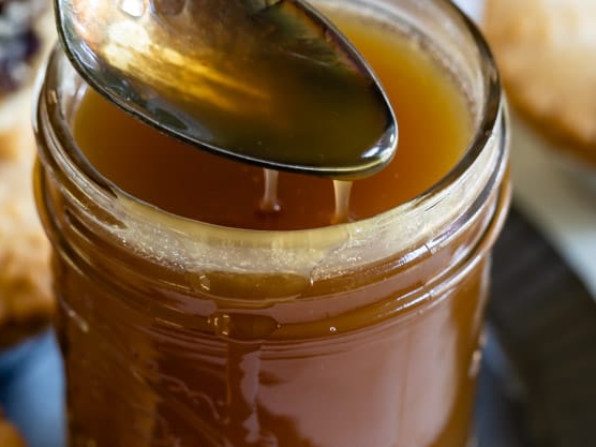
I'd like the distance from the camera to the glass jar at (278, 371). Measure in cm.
approximately 29.2 cm
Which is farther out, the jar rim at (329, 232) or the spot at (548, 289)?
the spot at (548, 289)
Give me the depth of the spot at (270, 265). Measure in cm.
approximately 28.0 cm
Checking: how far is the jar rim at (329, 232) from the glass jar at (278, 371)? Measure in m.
approximately 0.026 m
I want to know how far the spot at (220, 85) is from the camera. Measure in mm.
approximately 300 mm
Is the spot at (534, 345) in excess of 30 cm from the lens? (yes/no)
yes
